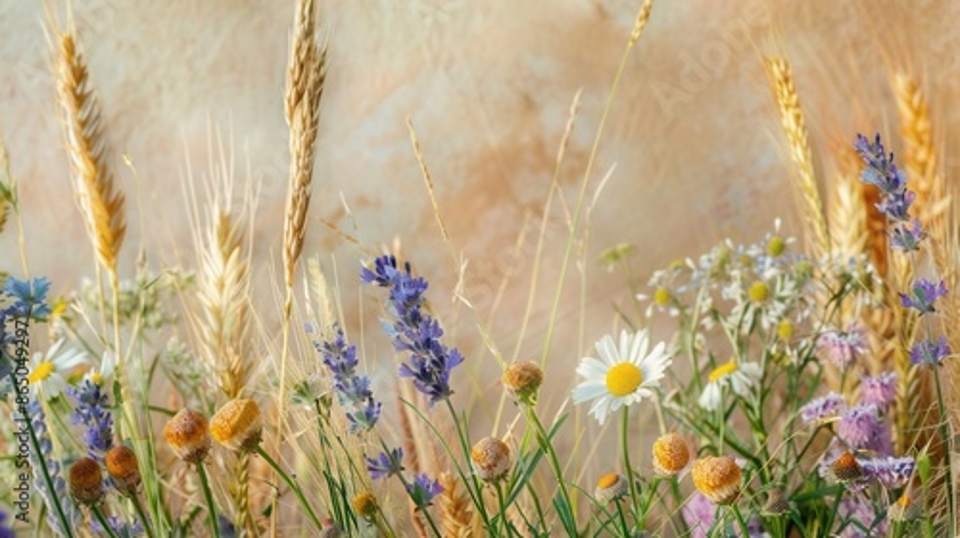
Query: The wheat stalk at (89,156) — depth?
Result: 850 mm
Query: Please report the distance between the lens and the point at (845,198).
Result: 1110 mm
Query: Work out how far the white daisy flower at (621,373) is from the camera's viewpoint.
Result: 806 mm
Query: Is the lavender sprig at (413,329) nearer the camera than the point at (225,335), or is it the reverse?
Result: the lavender sprig at (413,329)
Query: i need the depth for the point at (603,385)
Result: 805 mm
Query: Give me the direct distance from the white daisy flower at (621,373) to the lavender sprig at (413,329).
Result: 104 mm
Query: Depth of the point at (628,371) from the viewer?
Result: 807 mm
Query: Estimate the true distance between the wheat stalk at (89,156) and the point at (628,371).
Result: 228 mm
